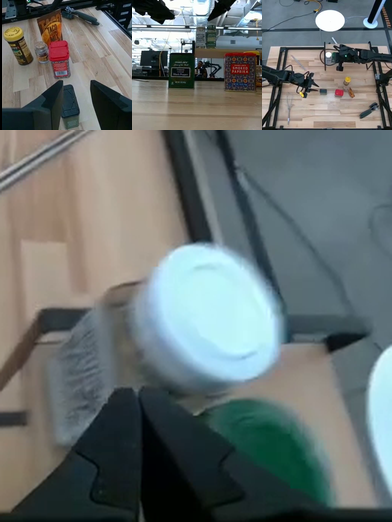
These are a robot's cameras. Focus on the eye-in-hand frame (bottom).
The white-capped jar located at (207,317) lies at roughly 15 cm from the camera.
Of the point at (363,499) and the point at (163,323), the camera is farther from the point at (363,499).
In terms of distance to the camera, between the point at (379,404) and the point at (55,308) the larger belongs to the point at (379,404).
